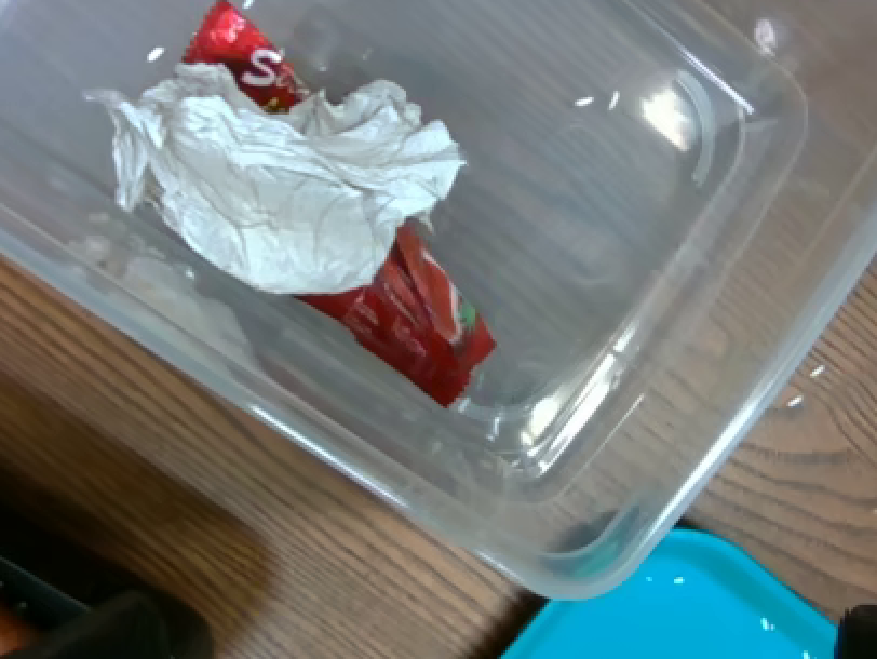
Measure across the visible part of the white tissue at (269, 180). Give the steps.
True size ≈ 9.4 cm
Edge pixels: (117, 167), (444, 197)
Apparent size = √((444 - 117)² + (197 - 167)²) = 328 px
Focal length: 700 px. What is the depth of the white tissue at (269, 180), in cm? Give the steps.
Depth = focal length · true size / apparent size = 700 · 9.4 / 328 = 20.1 cm
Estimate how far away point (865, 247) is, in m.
0.163
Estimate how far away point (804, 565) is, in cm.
28.4
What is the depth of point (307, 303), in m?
0.235
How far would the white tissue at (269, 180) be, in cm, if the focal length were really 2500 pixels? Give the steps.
Depth = focal length · true size / apparent size = 2500 · 9.4 / 328 = 71.6 cm
